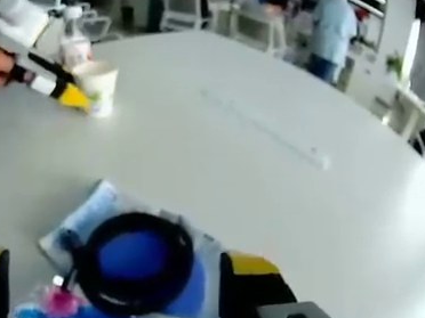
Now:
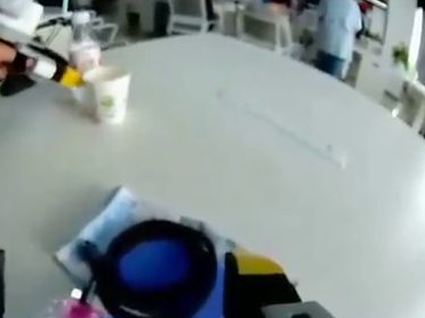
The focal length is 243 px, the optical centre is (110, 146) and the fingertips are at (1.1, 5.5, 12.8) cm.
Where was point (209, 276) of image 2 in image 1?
[186, 269]
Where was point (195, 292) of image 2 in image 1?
[172, 283]
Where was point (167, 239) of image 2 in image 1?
[146, 232]
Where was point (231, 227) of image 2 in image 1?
[209, 222]
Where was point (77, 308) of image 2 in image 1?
[58, 295]
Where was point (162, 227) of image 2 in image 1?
[142, 220]
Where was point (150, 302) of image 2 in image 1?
[128, 291]
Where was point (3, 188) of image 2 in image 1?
out of view
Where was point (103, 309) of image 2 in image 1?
[83, 296]
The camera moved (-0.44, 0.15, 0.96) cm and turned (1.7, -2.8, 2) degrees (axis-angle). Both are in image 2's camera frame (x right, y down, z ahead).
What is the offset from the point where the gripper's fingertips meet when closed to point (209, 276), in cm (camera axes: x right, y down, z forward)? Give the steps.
In image 1: (186, 269)
Lens distortion: too large to triangulate
Estimated depth ≈ 17.0 cm
Right of the camera ≈ 8.3 cm
Down from the camera ≈ 10.9 cm
Offset = (right, down, depth) - fingertips = (8.3, 10.9, 17.0) - (1.1, 5.5, 12.8) = (7.2, 5.4, 4.2) cm
If I closed now, would that point be between the fingertips? no
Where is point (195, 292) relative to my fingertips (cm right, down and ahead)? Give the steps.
In image 1: (172, 283)
Lens distortion: too large to triangulate
Estimated depth ≈ 16.1 cm
Right of the camera ≈ 6.9 cm
Down from the camera ≈ 11.7 cm
Offset = (right, down, depth) - fingertips = (6.9, 11.7, 16.1) - (1.1, 5.5, 12.8) = (5.8, 6.2, 3.3) cm
If I closed now, would that point be between the fingertips? no
